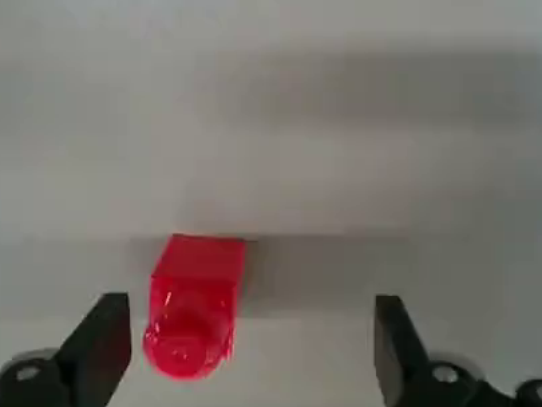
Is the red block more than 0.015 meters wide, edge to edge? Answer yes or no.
yes

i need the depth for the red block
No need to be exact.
about 0.17 meters

